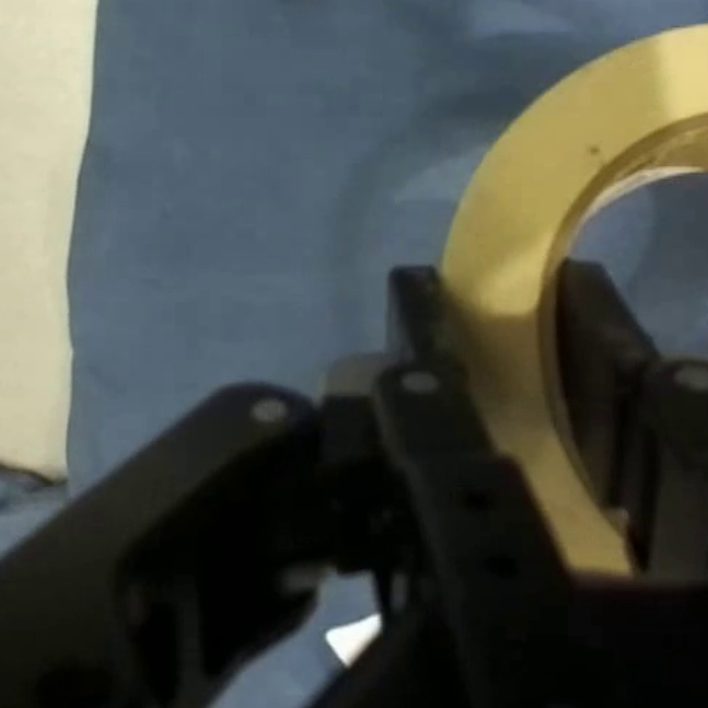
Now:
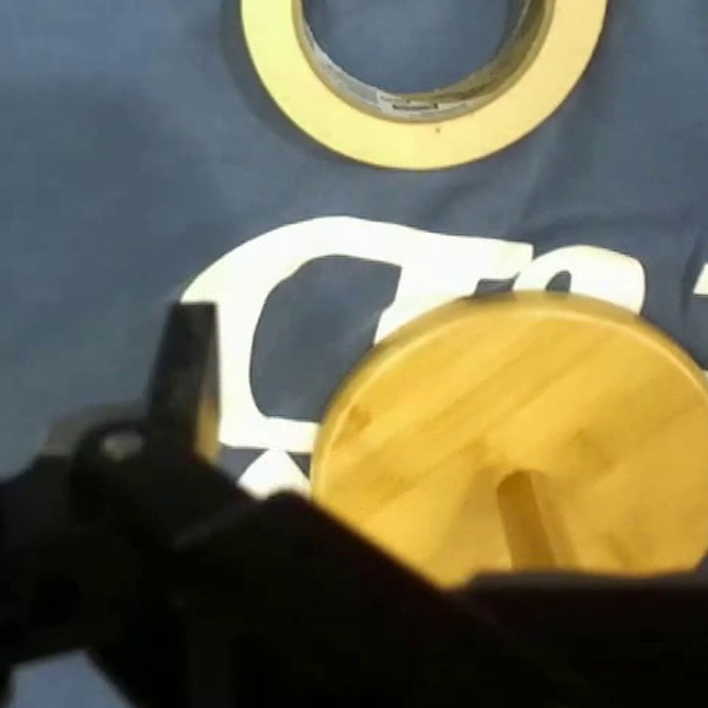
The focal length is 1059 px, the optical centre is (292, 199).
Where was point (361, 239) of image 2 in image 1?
hidden
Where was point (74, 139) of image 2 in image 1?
[286, 229]
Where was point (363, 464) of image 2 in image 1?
hidden
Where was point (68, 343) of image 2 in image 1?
hidden
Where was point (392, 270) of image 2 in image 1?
hidden
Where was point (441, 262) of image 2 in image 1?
out of view
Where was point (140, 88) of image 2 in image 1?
[369, 183]
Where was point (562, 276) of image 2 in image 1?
out of view
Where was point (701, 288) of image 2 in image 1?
out of view
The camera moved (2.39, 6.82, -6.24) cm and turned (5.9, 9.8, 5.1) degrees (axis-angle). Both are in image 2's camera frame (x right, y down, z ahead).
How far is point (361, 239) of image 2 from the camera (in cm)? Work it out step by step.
Match in image 1: hidden, so can't triangulate
Depth ≈ 40.4 cm
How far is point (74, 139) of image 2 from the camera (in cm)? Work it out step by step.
Match in image 1: (286, 229)
Lens distortion: small
With the camera's turn undone = (286, 229) rotated by (-5.9, -9.8, -5.1) degrees = (110, 349)
Parallax in y = 349 - 139 = 210 px
Pixels from centre = 349 - 199 = 150 px
Depth = (focal length * move down - pixels from centre * move ahead) / parallax = (1059 * 6.82 - 150 * (-6.24)) / 210 = (7222.38 - (-936)) / 210 = 8158.38 / 210 = 38.8 cm
